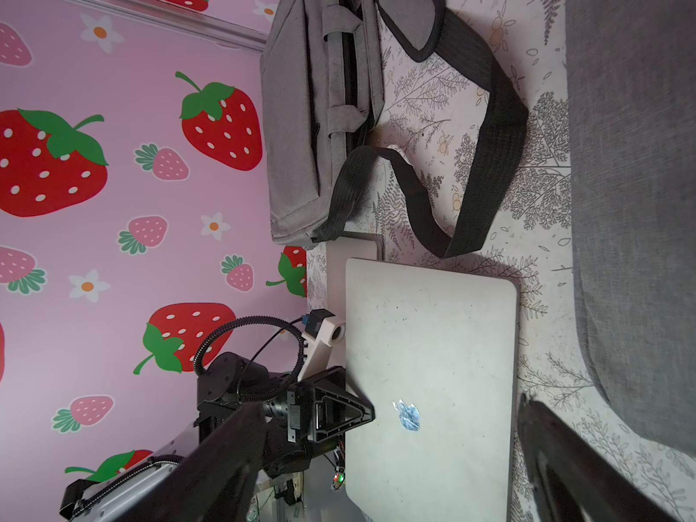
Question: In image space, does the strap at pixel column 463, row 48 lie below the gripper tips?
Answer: no

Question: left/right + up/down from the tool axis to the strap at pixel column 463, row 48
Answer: right by 0.064 m, then up by 0.127 m

